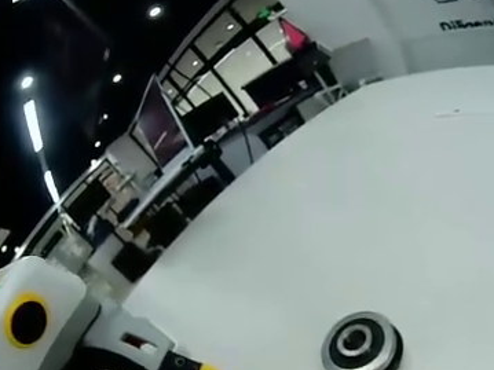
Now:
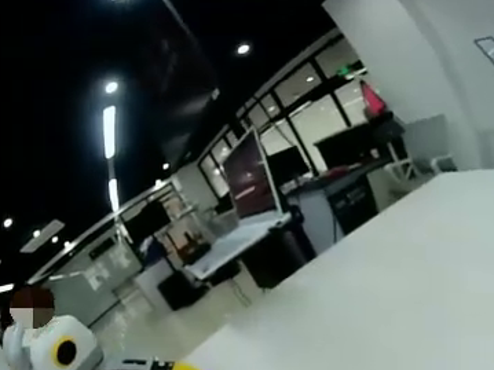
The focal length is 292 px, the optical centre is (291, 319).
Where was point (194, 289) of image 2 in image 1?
[147, 256]
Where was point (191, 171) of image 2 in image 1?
[124, 142]
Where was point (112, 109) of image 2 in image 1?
[31, 103]
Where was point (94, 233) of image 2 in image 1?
[40, 230]
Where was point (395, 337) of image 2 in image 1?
[295, 218]
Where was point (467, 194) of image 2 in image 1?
[382, 96]
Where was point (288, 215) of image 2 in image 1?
[200, 148]
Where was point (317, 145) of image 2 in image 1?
[245, 88]
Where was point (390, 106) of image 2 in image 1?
[312, 37]
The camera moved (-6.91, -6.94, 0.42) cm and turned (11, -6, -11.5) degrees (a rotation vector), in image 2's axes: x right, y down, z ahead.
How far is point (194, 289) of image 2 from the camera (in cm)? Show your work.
In image 1: (147, 256)
Lens distortion: too large to triangulate
Estimated depth ≈ 374.0 cm
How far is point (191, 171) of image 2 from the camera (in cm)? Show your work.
In image 1: (124, 142)
Lens distortion: too large to triangulate
Estimated depth ≈ 476.4 cm
